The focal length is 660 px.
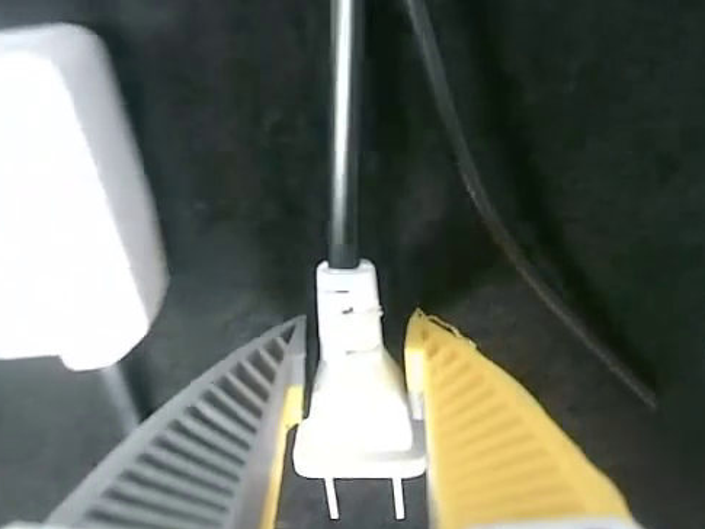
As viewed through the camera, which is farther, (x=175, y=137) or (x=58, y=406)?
(x=58, y=406)

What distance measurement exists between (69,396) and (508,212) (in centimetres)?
10.2

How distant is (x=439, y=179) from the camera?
4.70 inches

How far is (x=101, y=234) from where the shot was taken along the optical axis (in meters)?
0.104

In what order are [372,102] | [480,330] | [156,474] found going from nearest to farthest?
[156,474] < [372,102] < [480,330]

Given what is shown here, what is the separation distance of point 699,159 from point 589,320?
1.49 inches

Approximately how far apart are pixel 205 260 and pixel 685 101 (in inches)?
3.59

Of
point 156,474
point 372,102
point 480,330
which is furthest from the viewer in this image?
point 480,330

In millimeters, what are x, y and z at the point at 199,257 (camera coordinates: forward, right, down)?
(128, -30, -1)

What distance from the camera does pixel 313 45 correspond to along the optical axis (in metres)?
0.107

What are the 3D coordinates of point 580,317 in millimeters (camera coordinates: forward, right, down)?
(135, 47, 11)

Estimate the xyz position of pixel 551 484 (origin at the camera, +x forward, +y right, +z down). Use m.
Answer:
(0.088, 0.026, 0.029)

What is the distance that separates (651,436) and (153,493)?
0.377 feet

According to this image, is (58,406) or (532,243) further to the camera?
(58,406)

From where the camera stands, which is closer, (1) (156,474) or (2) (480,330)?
(1) (156,474)

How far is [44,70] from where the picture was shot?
0.091 meters

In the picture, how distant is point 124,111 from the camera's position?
112 mm

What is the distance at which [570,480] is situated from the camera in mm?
89

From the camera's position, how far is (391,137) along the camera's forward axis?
4.53 inches

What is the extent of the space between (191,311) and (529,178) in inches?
2.81

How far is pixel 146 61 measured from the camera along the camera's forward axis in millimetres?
108

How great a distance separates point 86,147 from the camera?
0.097m
